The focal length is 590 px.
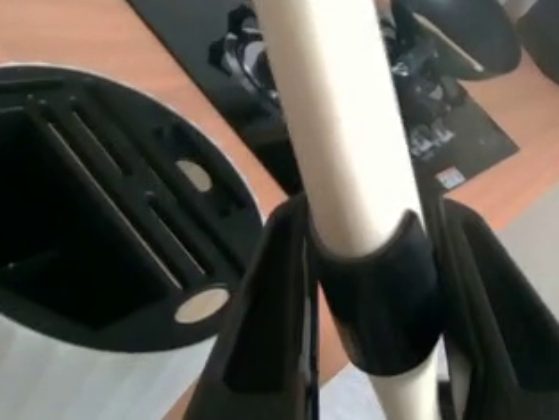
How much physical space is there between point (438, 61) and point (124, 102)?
2.308 feet

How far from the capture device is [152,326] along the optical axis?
199mm

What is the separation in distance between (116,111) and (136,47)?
46.3 centimetres

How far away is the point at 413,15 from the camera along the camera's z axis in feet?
2.784

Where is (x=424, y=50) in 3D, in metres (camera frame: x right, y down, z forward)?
(0.215, -0.233, 0.851)

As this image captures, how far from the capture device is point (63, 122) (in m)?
0.232

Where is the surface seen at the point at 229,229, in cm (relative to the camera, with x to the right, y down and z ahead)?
(-1.9, 0.8, 23.8)

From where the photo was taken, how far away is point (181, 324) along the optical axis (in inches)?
8.00

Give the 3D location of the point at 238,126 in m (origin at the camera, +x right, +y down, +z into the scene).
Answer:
(-0.045, -0.097, 0.693)

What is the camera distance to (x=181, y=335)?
201 mm

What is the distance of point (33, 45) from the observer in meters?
0.579

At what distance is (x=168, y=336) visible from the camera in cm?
19.9

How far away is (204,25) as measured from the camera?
0.792 metres

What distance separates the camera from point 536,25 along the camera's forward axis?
4.945 feet
